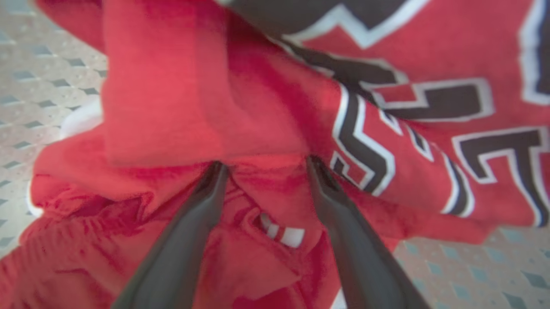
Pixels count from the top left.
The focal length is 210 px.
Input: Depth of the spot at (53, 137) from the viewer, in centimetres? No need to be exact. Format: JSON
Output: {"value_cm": 12}
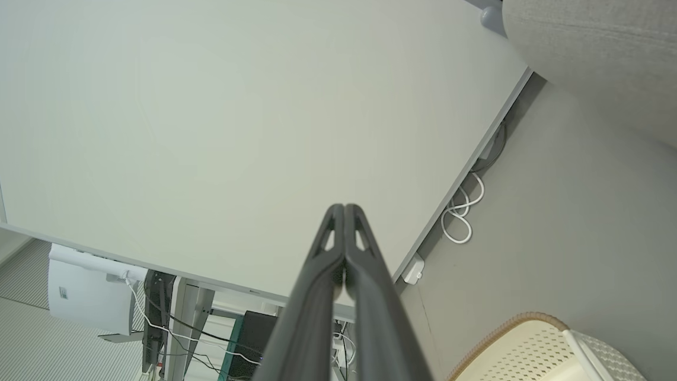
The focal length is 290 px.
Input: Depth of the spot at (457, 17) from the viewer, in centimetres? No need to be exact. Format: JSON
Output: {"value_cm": 60}
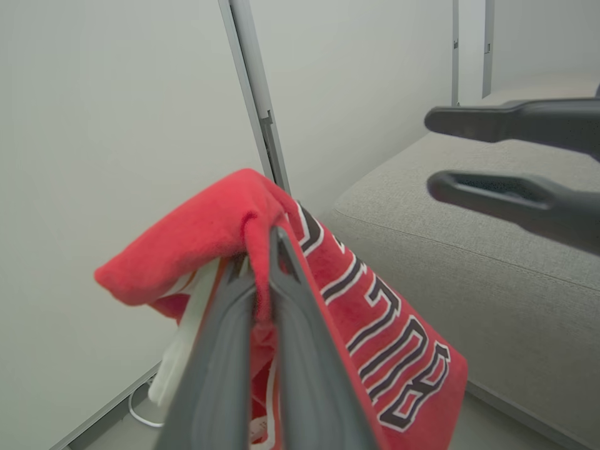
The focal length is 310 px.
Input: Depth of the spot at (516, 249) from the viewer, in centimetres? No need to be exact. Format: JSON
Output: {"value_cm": 40}
